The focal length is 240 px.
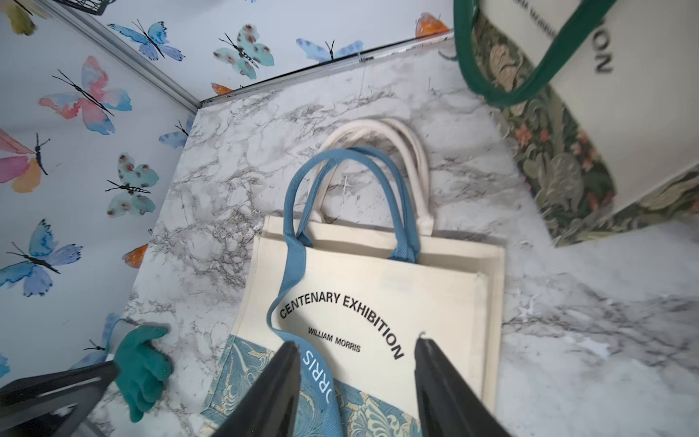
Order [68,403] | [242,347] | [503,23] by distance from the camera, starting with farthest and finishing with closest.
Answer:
1. [242,347]
2. [503,23]
3. [68,403]

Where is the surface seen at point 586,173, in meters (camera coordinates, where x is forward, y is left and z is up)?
(0.199, -0.192, 0.034)

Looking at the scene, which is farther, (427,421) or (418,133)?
(418,133)

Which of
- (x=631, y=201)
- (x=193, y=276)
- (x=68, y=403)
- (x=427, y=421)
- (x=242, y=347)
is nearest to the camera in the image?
(x=427, y=421)

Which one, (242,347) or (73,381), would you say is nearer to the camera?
(73,381)

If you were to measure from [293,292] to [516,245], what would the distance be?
298mm

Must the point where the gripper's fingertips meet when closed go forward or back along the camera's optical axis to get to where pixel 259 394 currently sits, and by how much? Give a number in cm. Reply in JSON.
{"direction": "back", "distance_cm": 2.9}

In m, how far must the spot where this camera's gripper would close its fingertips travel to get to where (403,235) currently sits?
0.220

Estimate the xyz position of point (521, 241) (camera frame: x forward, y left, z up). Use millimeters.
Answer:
(279, -195, -26)

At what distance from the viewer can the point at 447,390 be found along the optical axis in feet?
0.221

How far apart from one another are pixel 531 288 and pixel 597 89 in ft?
0.599

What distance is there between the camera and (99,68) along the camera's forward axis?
21.75 inches

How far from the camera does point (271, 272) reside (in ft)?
1.266

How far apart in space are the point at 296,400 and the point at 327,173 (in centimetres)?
31.9

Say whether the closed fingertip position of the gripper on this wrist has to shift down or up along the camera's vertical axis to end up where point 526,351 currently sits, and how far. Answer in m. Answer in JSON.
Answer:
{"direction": "down", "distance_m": 0.077}

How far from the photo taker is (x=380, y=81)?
0.439 meters

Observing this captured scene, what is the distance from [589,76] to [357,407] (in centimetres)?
35.5

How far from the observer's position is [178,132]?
2.305 feet

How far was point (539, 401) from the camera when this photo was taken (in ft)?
0.765

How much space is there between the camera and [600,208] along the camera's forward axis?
19.4 cm

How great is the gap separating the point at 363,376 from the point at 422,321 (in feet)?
0.318

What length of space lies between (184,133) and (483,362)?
863mm

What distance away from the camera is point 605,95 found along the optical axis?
15.9 cm

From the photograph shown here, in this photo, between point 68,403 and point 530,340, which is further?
point 530,340

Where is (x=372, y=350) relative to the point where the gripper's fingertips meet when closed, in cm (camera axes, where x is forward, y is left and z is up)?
(20.2, -2.5, -10.0)

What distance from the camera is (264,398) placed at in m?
0.065

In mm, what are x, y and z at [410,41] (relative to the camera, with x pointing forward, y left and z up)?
(440, -106, 295)
